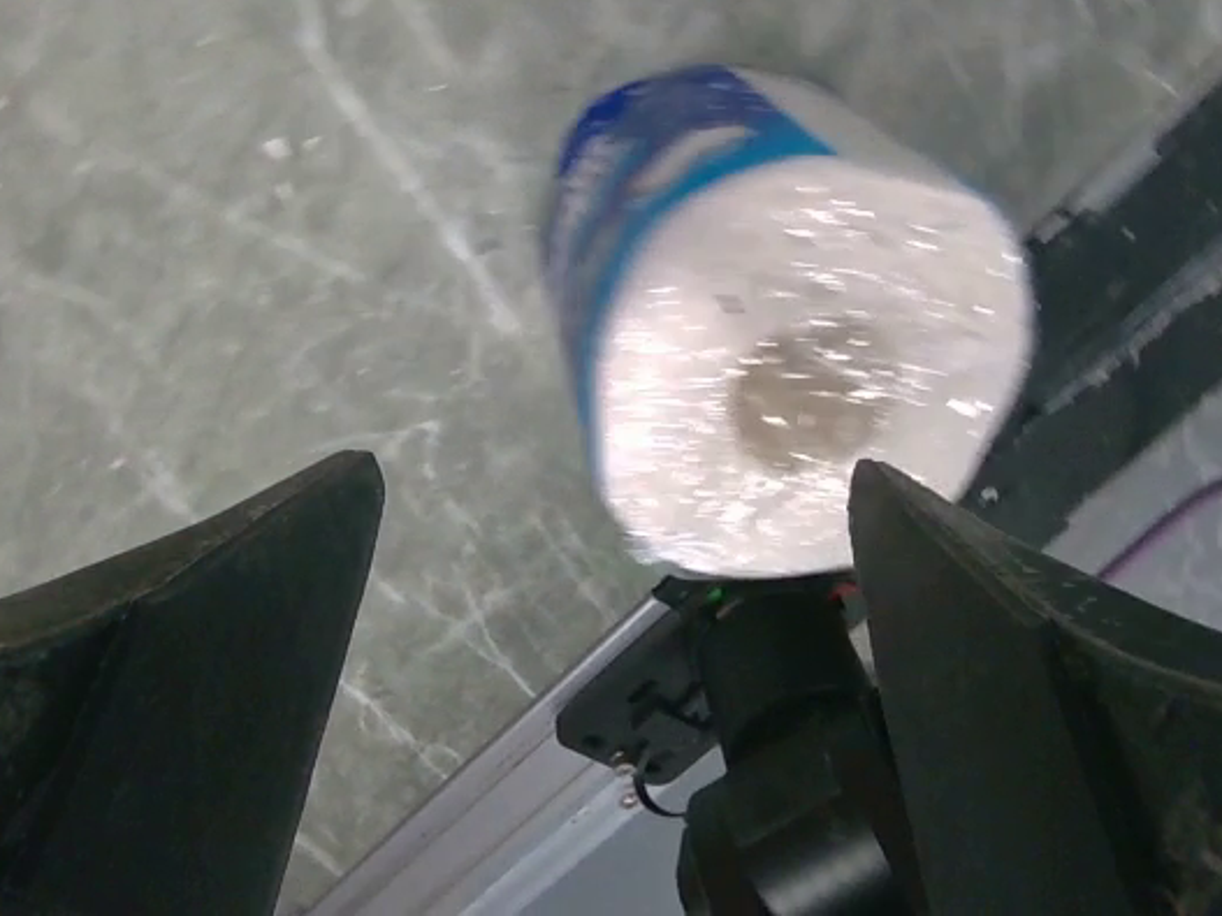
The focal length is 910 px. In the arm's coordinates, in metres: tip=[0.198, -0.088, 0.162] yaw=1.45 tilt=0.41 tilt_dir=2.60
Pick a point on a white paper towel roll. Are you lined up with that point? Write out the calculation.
White paper towel roll: at (787, 300)
Going straight down, the gripper lands at: (621, 355)
Offset right in the picture: about 0.034 m
Offset up in the picture: about 0.011 m
Picture right, in the arm's axes = (cos(yaw), sin(yaw)) = (cos(1.45), sin(1.45)) = (0.121, 0.993)
Picture up, in the arm's axes = (-sin(yaw), cos(yaw)) = (-0.993, 0.121)
Move = offset right * picture right + offset up * picture up = 0.034 * (0.121, 0.993) + 0.011 * (-0.993, 0.121) = (-0.007, 0.035) m
New position = tip + move = (0.198, -0.088) + (-0.007, 0.035) = (0.191, -0.053) m
Distance to move = sqrt((-0.007)^2 + 0.035^2) = 0.036 m
Lined up (within 0.02 m)? 0.036 >= 0.02, so no
